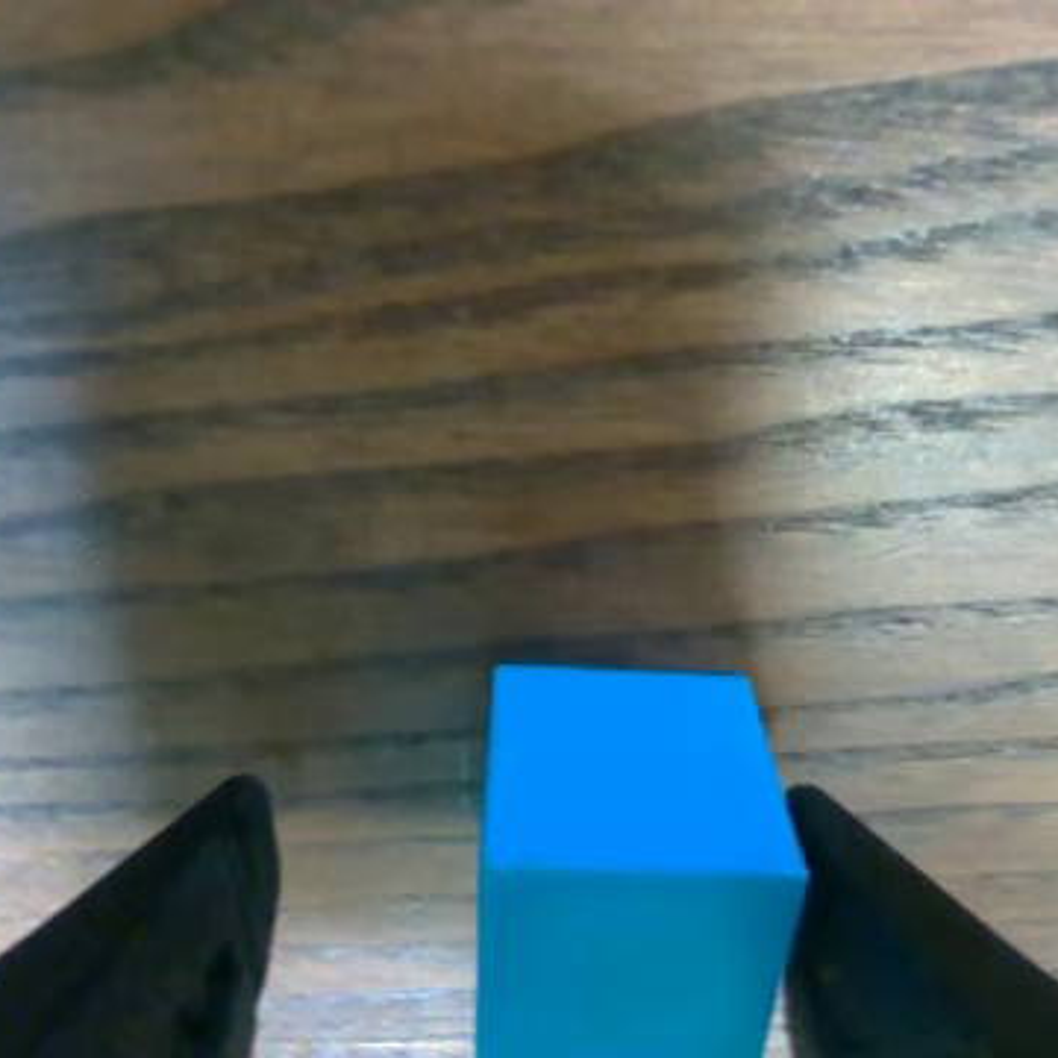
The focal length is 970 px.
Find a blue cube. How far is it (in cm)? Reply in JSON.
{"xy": [645, 862], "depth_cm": 7.5}
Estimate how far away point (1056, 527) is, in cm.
8.9
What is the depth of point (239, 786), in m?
0.10
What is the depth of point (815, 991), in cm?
8.8
